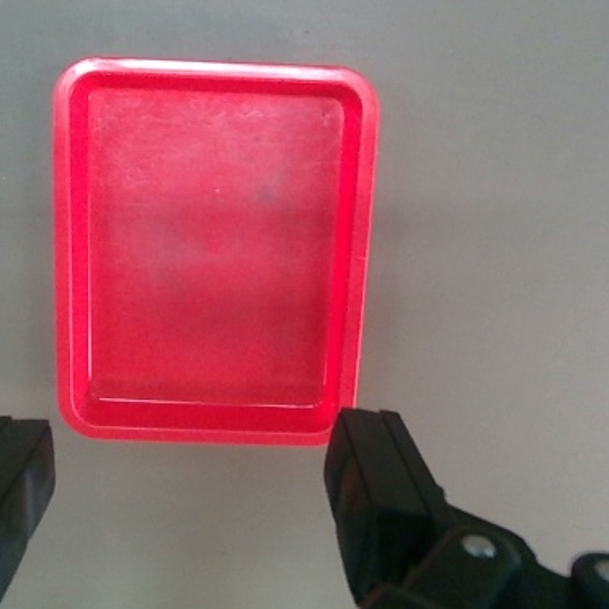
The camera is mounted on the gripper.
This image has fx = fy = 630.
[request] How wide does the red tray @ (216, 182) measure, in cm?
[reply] Probably around 26.2 cm.
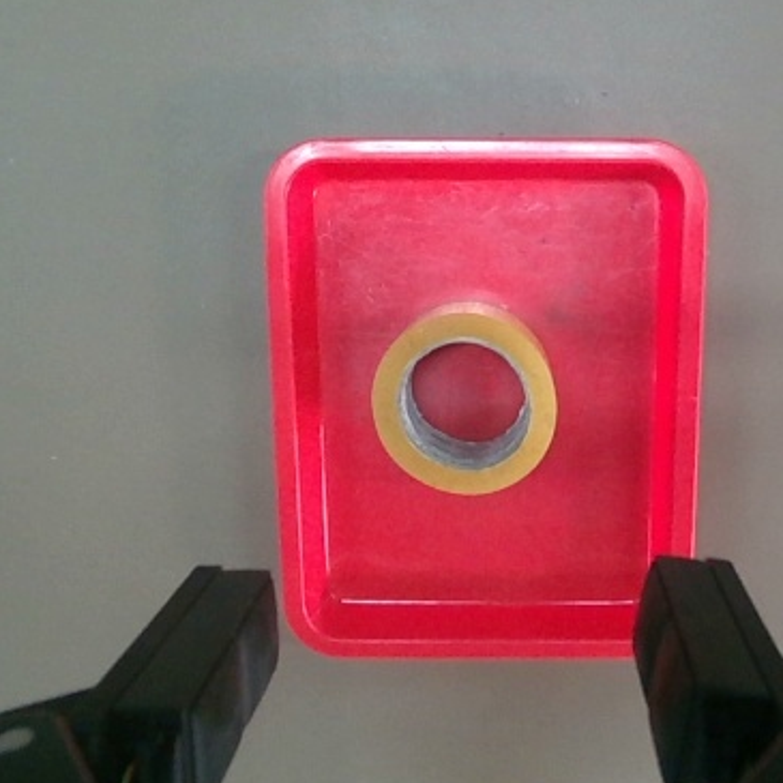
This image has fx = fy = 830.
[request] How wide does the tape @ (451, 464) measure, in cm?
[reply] Probably around 11.0 cm.
